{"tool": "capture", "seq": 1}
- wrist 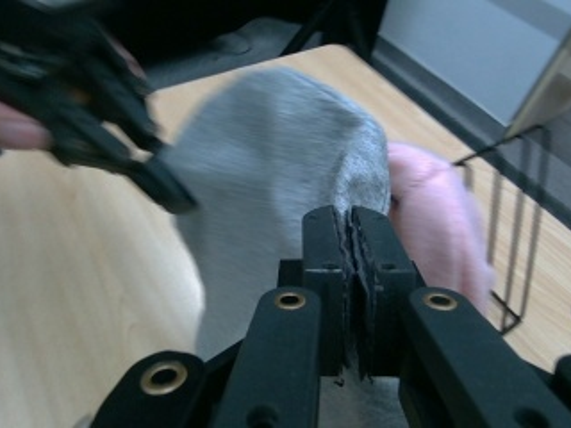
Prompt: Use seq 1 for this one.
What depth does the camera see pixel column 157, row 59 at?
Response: 1.52 meters

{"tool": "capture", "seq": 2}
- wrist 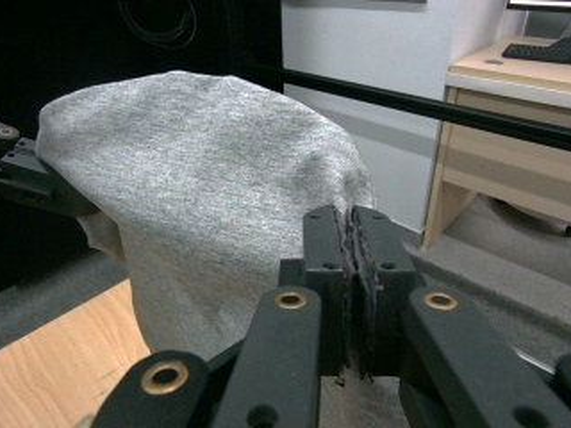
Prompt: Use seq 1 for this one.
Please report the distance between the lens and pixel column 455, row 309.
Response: 0.07 meters

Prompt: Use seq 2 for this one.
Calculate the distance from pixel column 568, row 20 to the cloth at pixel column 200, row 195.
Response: 1.98 meters

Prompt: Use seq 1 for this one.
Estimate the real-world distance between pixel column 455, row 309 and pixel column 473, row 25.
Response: 1.59 meters

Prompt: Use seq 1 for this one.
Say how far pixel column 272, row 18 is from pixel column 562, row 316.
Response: 1.61 meters

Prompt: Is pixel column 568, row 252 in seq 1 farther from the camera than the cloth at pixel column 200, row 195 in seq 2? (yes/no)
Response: yes

